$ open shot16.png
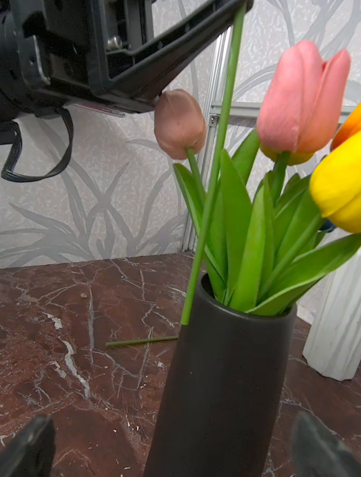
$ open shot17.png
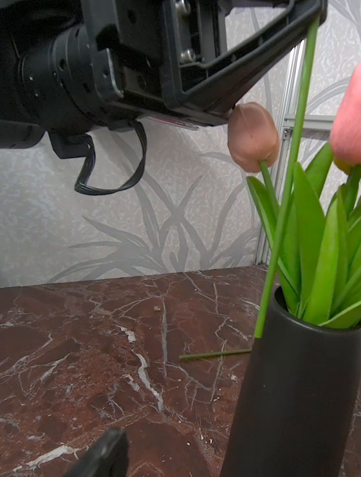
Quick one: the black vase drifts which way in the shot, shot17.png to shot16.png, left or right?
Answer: Left
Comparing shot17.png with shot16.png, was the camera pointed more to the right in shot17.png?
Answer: No
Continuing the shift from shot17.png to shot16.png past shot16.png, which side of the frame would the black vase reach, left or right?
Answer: Left
